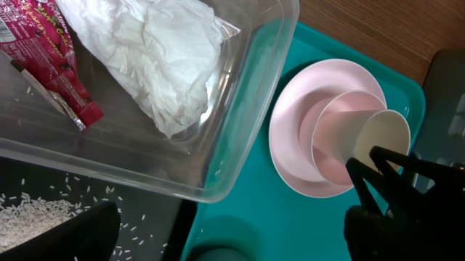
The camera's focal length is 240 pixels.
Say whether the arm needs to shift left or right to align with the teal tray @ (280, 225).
Right
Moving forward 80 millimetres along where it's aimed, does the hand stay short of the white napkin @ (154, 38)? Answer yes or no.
Yes
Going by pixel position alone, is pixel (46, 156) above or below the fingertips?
Above
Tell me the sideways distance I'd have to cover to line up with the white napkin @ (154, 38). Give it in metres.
Left by 0.074 metres
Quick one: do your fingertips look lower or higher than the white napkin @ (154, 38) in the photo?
Lower
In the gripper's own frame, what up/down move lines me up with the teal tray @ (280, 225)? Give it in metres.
Down by 0.199 metres
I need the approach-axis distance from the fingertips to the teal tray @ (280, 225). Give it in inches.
6.9 inches
